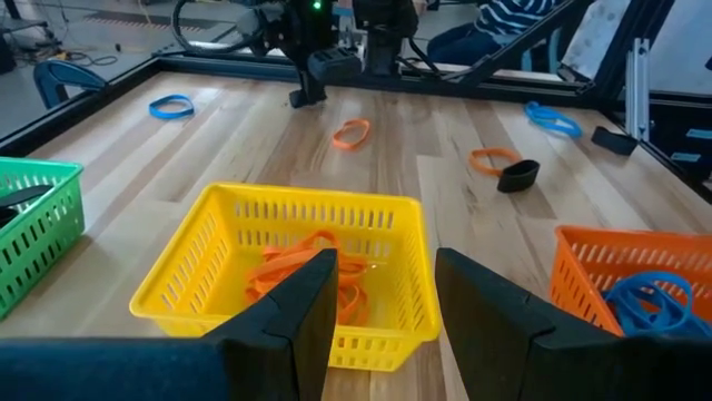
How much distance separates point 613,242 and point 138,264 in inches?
13.40

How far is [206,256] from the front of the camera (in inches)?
9.45

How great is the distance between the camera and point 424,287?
0.654 ft

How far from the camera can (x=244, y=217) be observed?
0.266 m

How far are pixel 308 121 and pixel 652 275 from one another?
387 millimetres

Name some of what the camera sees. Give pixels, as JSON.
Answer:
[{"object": "yellow basket", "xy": [292, 271]}]

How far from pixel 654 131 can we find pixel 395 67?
0.441 meters

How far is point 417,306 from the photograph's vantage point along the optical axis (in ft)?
0.668

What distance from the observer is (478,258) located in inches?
11.67

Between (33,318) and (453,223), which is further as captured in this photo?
(453,223)

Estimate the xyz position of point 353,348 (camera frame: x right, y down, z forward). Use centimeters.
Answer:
(-0.3, 7.5, 18.7)

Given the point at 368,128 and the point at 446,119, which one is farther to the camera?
the point at 446,119

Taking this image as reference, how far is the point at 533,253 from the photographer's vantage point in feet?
1.003

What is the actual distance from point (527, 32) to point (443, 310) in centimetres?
56.2

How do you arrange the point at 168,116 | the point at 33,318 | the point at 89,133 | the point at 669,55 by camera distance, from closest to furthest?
the point at 33,318 < the point at 89,133 < the point at 168,116 < the point at 669,55

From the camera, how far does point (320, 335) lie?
77mm

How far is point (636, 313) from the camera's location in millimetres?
222

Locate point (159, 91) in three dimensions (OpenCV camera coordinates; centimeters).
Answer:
(-29.0, -16.2, 52.1)
